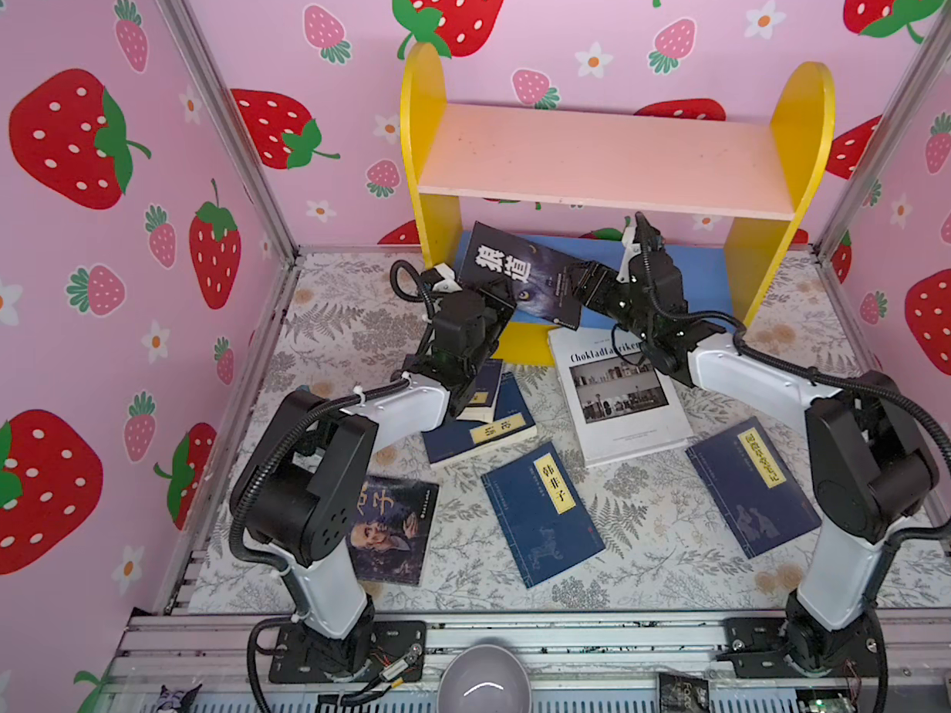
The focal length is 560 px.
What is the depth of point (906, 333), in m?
1.003
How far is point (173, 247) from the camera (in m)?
0.880
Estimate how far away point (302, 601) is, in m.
0.574
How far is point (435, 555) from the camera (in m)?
0.838
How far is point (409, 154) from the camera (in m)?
0.709
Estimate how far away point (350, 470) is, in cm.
49.3
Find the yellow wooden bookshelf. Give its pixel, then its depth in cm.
(453, 153), 79.3 cm
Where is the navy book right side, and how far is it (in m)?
(741, 469), 0.906 m
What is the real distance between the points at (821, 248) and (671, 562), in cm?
80.6
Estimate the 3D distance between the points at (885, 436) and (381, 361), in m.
0.813
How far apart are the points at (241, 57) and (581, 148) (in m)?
0.612
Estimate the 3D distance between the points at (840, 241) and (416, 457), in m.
1.005
